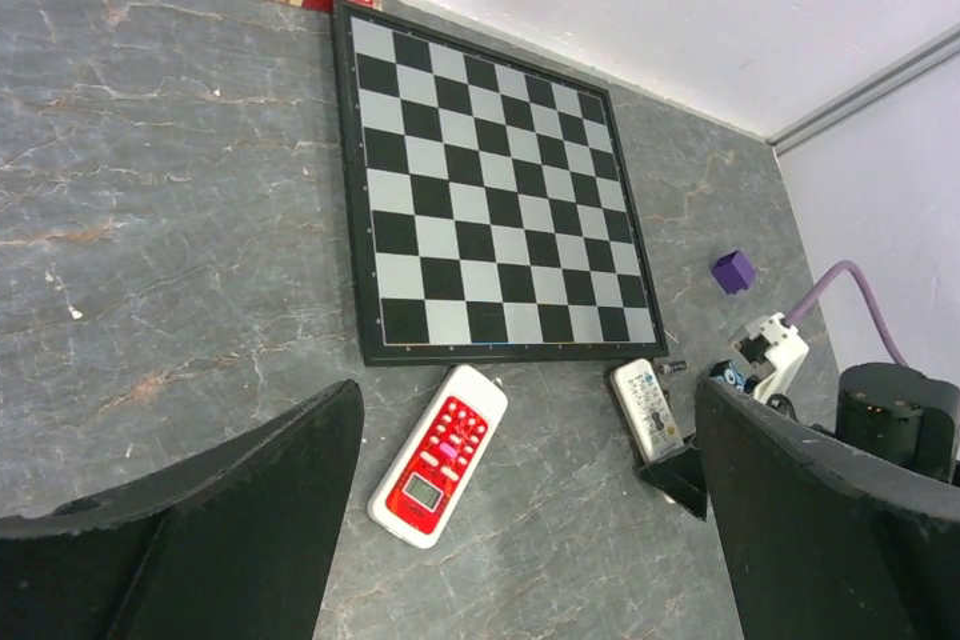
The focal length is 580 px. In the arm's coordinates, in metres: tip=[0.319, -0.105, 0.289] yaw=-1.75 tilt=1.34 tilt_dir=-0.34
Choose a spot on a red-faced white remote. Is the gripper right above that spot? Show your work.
Red-faced white remote: pixel (414, 503)
Where the gripper would land: (281, 498)
Gap right in the image: about 0.082 m
Gap up in the image: about 0.001 m
Image right, in the arm's axes = (cos(yaw), sin(yaw)) = (cos(-1.75), sin(-1.75)) = (-0.178, -0.984)
Image up, in the arm's axes = (-sin(yaw), cos(yaw)) = (0.984, -0.178)
Move = gap right * image right + gap up * image up = 0.082 * (-0.178, -0.984) + 0.001 * (0.984, -0.178) = (-0.014, -0.081) m
Target = tip + move = (0.319, -0.105) + (-0.014, -0.081) = (0.305, -0.186) m
Length of the move = sqrt((-0.014)^2 + (-0.081)^2) = 0.082 m
Lined up (within 0.02 m)? 0.082 >= 0.02, so no
